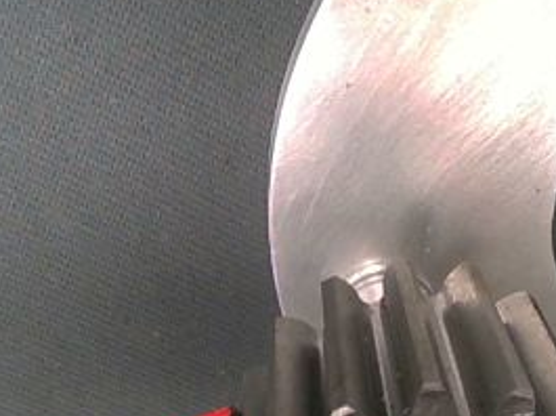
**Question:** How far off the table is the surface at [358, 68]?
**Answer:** 15 mm

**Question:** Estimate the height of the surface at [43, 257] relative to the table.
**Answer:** 0 mm

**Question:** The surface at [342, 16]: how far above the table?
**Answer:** 16 mm

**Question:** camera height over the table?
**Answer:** 123 mm

